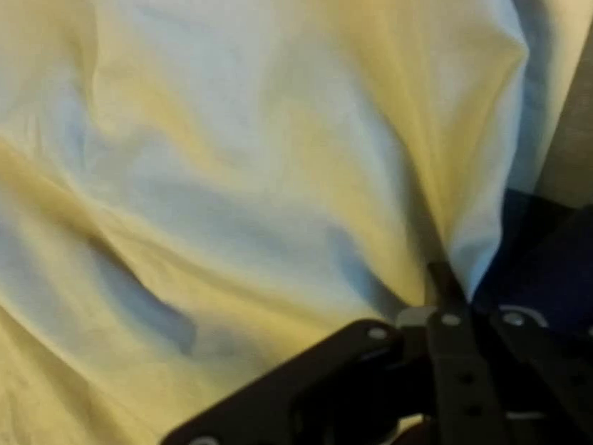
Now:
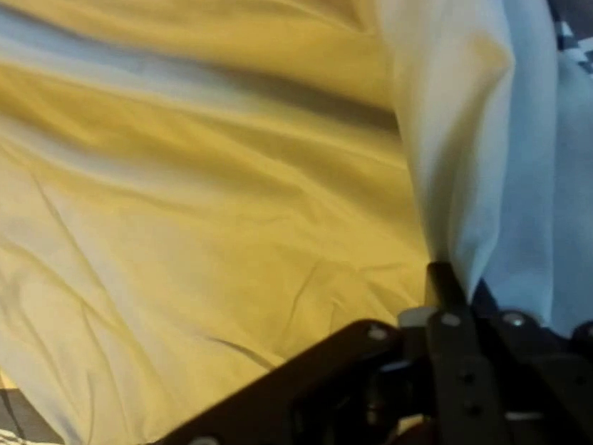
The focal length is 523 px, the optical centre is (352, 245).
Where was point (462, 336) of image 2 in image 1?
on the gripper
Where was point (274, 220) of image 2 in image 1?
out of view
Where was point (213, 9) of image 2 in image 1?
out of view
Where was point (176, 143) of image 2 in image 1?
out of view
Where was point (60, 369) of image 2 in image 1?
out of view
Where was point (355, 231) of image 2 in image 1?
out of view
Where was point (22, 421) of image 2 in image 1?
out of view
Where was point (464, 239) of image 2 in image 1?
moved
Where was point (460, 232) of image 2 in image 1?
moved
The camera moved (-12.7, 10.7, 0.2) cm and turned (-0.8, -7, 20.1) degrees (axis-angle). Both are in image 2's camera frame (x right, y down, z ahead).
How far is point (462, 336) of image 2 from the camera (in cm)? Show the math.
Same point in image 1: it moves with the camera, so can't triangulate
Depth ≈ 12.0 cm
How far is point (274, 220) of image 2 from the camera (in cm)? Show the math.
Same point in image 1: out of view, so can't triangulate
Depth ≈ 32.0 cm
